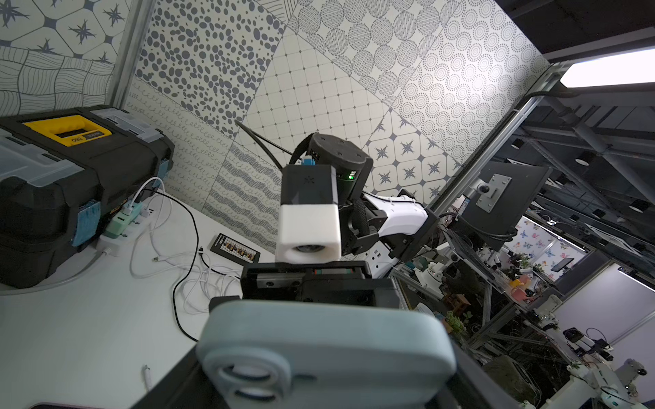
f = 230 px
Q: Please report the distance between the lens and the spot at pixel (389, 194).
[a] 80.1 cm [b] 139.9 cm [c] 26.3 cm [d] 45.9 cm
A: [a] 80.1 cm
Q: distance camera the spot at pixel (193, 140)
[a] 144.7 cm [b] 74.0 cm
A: [b] 74.0 cm
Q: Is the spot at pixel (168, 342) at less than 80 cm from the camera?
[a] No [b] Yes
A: [b] Yes
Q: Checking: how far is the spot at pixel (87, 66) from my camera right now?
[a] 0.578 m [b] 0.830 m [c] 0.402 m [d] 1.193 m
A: [a] 0.578 m
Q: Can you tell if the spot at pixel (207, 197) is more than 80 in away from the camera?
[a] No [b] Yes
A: [a] No
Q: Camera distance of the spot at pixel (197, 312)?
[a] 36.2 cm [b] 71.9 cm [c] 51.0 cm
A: [c] 51.0 cm
